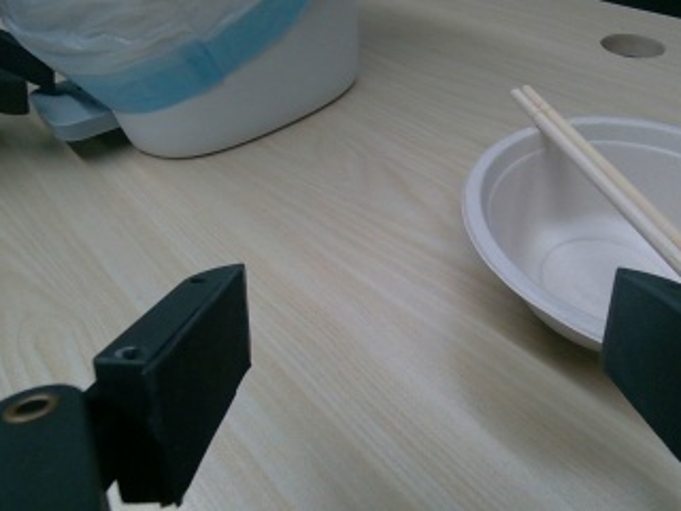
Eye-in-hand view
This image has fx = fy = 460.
### Please tell me whether the surface at (335, 414) or the surface at (235, 373) is farther from the camera.
The surface at (335, 414).

### Please tell me whether the surface at (233, 343) or the surface at (352, 375) is farther from the camera.
The surface at (352, 375).

### Please tell me whether the surface at (277, 343) or the surface at (20, 252) is farther from the camera.
The surface at (20, 252).

### i need the depth for the surface at (115, 203)
27.2 centimeters.

### Estimate the true distance between the surface at (335, 414) and the surface at (115, 203).
18.4 centimeters.

